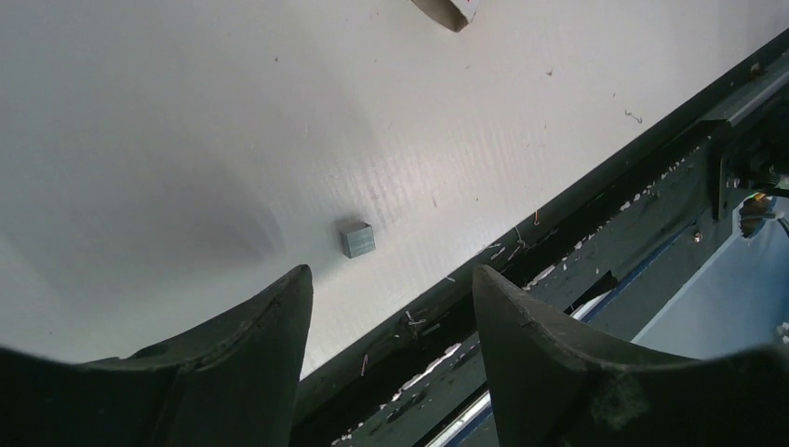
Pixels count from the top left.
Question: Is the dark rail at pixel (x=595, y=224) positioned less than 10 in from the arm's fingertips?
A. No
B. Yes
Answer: B

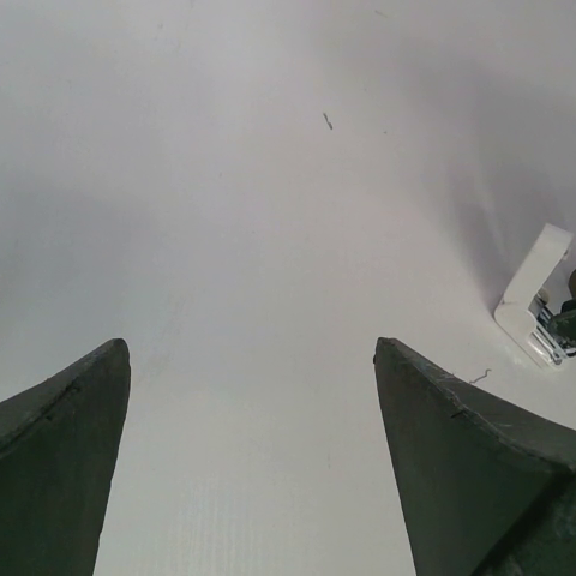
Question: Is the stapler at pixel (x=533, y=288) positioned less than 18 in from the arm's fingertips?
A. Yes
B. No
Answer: A

